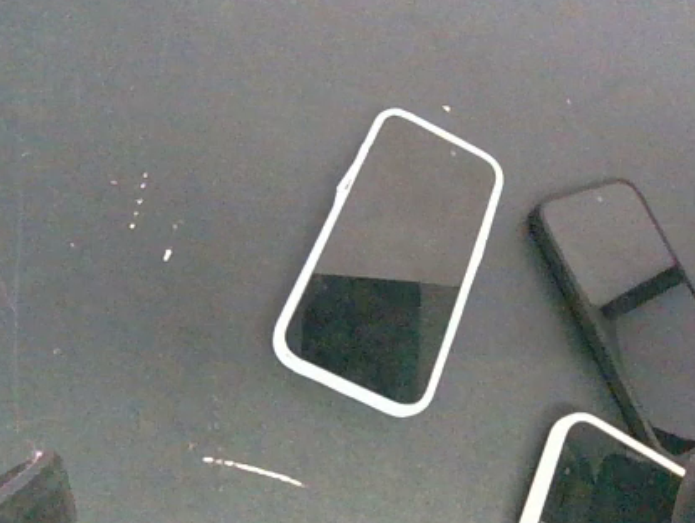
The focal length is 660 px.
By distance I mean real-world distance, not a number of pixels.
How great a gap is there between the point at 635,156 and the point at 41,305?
34.0cm

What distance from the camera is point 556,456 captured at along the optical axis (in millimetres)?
305

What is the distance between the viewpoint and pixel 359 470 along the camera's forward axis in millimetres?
281

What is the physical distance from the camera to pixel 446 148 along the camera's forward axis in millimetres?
348

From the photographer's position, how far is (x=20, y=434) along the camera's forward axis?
25.4 cm

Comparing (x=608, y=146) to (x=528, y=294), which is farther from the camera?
(x=608, y=146)

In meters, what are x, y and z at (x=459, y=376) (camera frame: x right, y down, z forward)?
(0.054, 0.055, 0.311)

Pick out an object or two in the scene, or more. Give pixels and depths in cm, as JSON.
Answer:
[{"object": "all-black handset", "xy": [642, 314], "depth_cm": 34.6}]

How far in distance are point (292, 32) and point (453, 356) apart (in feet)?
0.647

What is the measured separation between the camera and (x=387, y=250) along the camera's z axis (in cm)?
31.6

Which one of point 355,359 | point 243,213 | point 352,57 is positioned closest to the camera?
point 355,359

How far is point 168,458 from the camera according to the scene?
26.4 cm

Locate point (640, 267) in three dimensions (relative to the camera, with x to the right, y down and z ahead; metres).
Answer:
(0.161, 0.003, 0.355)

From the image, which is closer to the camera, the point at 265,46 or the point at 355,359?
the point at 355,359

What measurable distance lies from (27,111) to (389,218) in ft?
0.575

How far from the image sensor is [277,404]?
0.283 metres

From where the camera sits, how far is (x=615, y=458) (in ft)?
1.026

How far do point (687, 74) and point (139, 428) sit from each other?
416 millimetres
